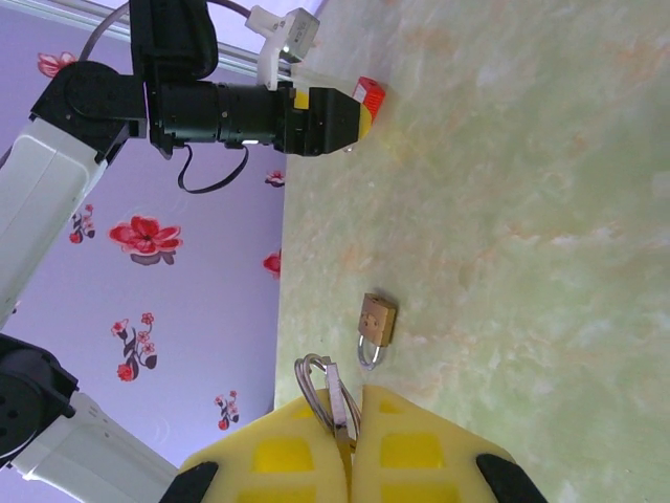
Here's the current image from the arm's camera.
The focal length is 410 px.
Depth comparison of point (456, 237) and the key near (336, 396): the farther is point (456, 237).
In this image, the depth of point (107, 95) is roughly 0.330 m.
From the viewpoint of this photo, point (158, 387) is 0.695 m away.
Measured in 3D, the distance from the key near (336, 396) to point (107, 95) is 0.351 m.
Of point (222, 290) and point (272, 464), the lower depth value goes to point (272, 464).
The distance between the camera and point (18, 408) comes out to 0.319 m.
